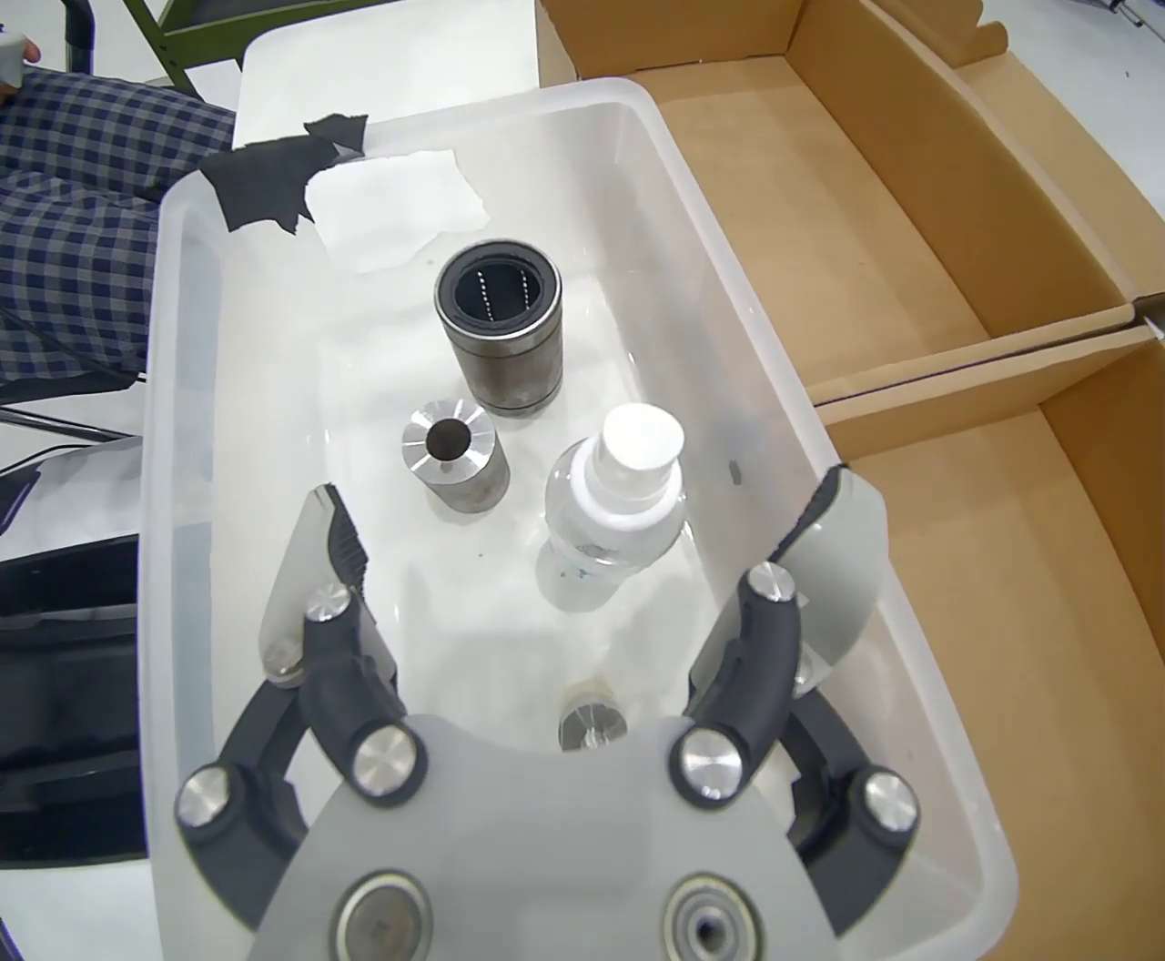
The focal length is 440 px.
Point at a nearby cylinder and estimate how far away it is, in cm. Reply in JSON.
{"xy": [453, 455], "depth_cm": 16.9}
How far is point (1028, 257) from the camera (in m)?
0.212
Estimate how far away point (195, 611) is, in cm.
12.6
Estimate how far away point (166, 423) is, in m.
0.134
